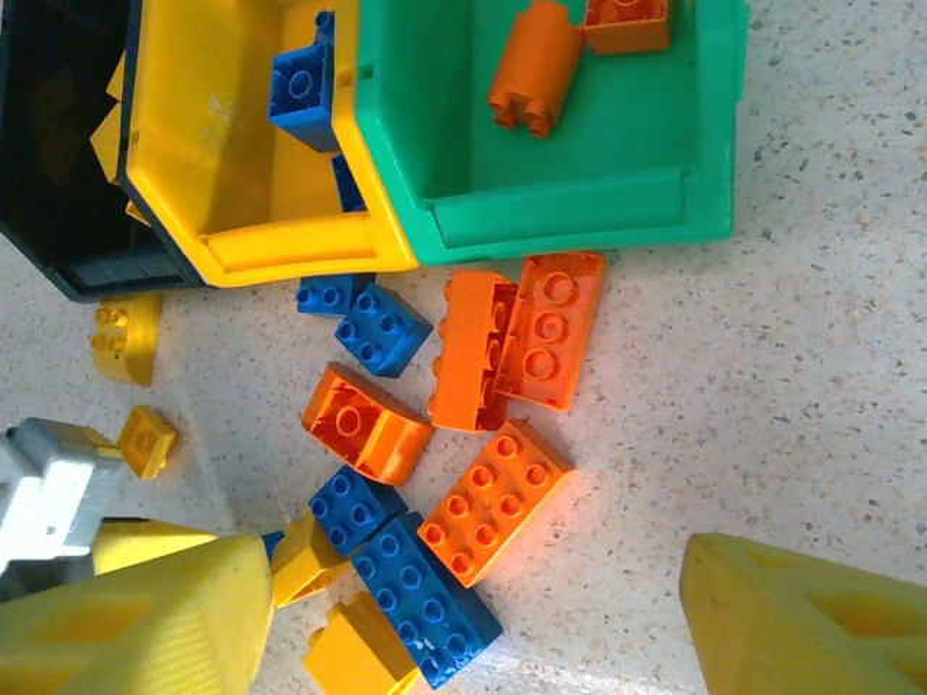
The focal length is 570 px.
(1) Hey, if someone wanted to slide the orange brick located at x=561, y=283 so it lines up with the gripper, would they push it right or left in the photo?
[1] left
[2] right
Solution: [1] left
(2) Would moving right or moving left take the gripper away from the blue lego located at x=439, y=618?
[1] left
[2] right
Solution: [2] right
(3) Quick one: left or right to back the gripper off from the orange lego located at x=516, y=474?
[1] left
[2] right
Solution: [1] left
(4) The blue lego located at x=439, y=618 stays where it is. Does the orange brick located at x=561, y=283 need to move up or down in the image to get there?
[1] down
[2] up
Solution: [1] down
